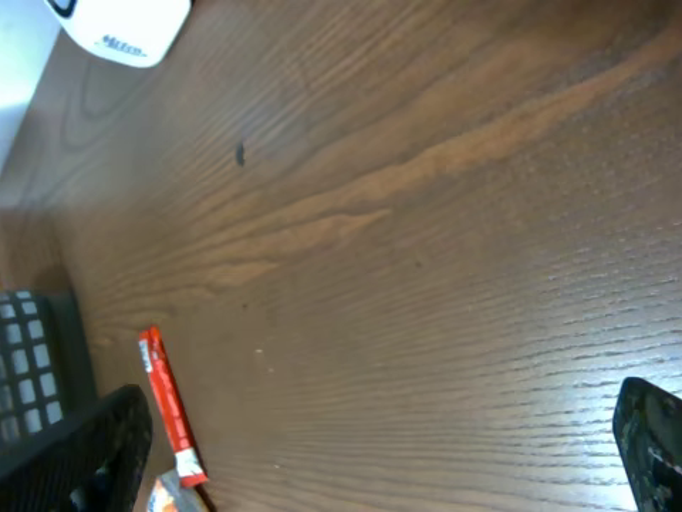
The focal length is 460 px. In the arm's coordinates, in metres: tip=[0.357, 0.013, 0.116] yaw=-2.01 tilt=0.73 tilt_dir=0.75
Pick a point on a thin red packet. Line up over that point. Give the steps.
Thin red packet: at (189, 470)
Where the gripper would land: (572, 297)
Gap right in the picture ≈ -0.331 m
Gap up in the picture ≈ -0.229 m
Picture right, in the arm's axes = (cos(yaw), sin(yaw)) = (cos(-2.01), sin(-2.01)) = (-0.425, -0.905)
Picture up, in the arm's axes = (-sin(yaw), cos(yaw)) = (0.905, -0.425)
Move = gap right × picture right + gap up × picture up = -0.331 × (-0.425, -0.905) + (-0.229) × (0.905, -0.425) = (-0.067, 0.397) m
Goal = tip + move = (0.357, 0.013) + (-0.067, 0.397) = (0.290, 0.410) m
Distance to move = √((-0.067)² + 0.397²) = 0.403 m
Lined up before the move (within 0.02 m)? 0.403 ≥ 0.02, so no
